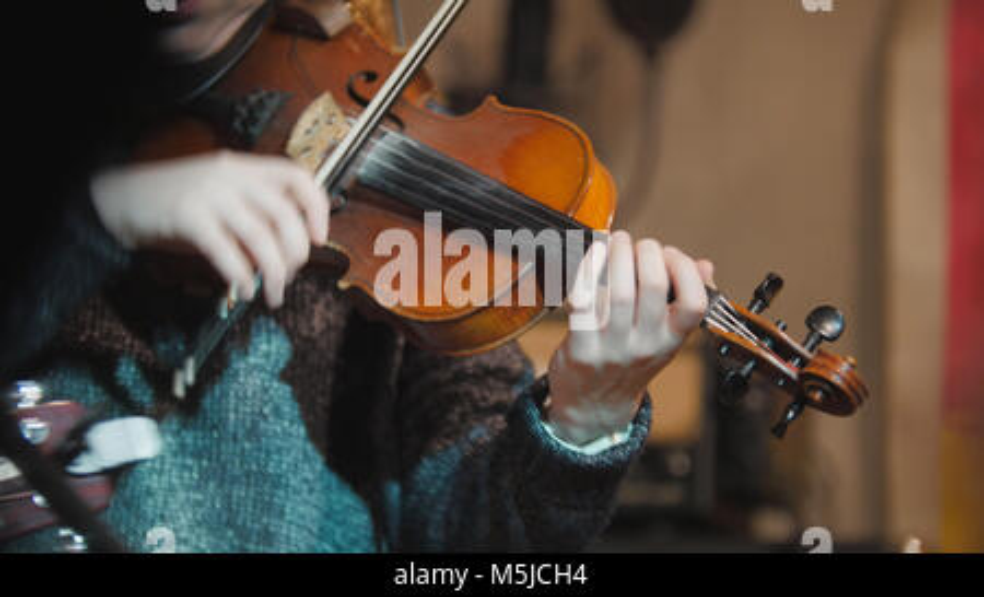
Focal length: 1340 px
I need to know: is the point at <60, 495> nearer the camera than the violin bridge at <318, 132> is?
Yep
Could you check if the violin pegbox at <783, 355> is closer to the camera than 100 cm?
Yep
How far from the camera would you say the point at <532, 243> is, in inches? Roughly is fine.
Somewhere near 30 in.
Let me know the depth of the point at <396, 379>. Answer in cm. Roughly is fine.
Depth: 90 cm.
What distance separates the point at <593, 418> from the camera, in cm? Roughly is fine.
That's 75 cm.
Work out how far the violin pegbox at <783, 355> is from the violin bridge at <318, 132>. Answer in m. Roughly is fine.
Close to 0.30 m.
